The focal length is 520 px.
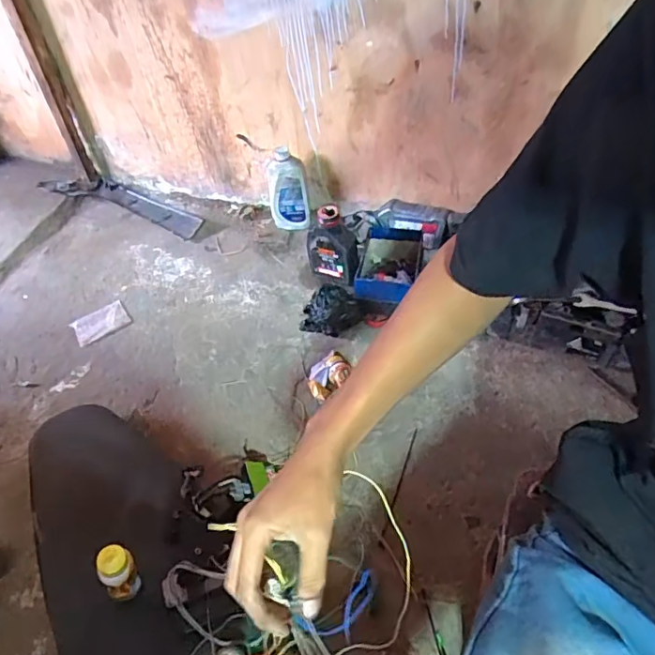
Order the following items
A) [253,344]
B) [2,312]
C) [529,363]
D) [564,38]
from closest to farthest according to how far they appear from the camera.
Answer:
[564,38], [529,363], [253,344], [2,312]

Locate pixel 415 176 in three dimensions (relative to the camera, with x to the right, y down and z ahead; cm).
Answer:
(21.5, -37.1, 131.2)

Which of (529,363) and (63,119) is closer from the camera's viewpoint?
(529,363)

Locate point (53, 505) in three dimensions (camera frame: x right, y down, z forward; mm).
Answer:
(-489, 318, 905)

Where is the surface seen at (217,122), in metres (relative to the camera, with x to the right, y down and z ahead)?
(-0.293, -0.542, 1.379)

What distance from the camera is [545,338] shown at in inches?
44.38

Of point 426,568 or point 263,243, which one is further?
point 263,243

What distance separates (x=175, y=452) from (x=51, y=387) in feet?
1.407

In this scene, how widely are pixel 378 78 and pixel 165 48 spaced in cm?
63.5

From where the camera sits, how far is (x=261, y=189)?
159.2 cm

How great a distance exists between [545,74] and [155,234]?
112.9 centimetres

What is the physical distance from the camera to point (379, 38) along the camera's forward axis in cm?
109.0

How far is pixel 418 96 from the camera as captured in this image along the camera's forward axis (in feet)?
3.804

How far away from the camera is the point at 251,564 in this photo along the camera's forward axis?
0.426m

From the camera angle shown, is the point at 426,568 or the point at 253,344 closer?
the point at 426,568

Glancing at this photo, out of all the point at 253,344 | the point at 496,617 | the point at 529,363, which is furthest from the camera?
the point at 253,344

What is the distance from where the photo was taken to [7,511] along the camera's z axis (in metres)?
1.040

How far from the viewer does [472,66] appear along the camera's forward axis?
106.9 cm

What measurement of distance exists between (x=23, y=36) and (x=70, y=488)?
51.30 inches

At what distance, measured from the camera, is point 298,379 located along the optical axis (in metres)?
1.185

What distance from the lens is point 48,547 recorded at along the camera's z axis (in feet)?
2.827

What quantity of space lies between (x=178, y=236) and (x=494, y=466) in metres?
1.097

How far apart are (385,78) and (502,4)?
0.906 feet
